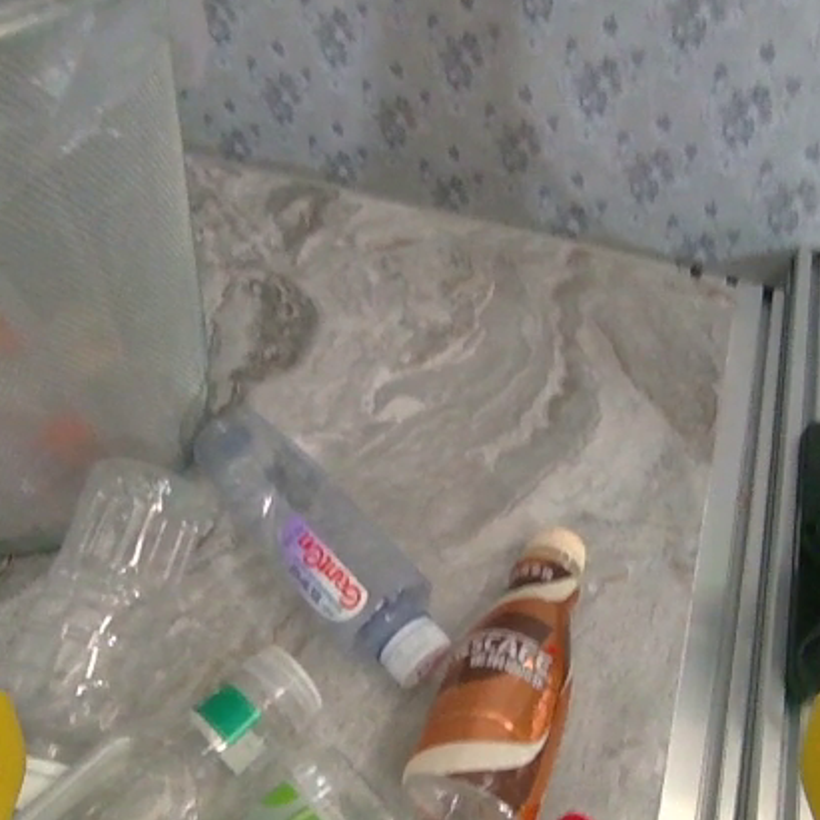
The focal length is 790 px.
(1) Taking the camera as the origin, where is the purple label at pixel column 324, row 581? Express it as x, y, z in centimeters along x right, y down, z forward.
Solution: -3.6, 6.7, 37.8
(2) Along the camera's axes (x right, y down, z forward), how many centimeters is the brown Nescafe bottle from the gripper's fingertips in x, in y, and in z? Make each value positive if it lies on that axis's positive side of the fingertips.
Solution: 4.0, 8.0, 23.1
